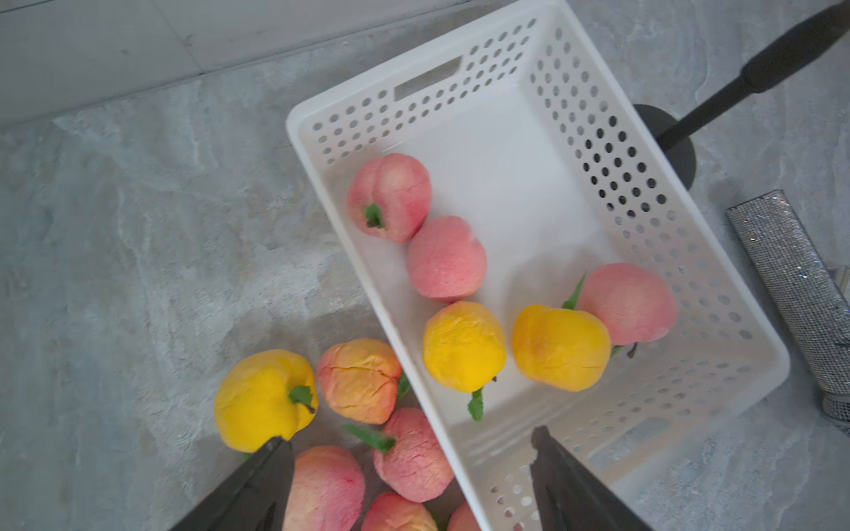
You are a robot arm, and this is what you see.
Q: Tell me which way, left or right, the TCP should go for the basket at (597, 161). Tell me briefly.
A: Looks like right.
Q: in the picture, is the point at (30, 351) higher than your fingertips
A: Yes.
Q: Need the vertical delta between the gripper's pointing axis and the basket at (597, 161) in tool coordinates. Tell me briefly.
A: I'd say 5.2cm up.
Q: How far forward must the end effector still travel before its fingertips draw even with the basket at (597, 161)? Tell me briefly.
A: Approximately 23.1cm.
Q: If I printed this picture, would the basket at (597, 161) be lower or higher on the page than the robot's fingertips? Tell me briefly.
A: In the picture, the basket at (597, 161) appears higher than the robot's fingertips.
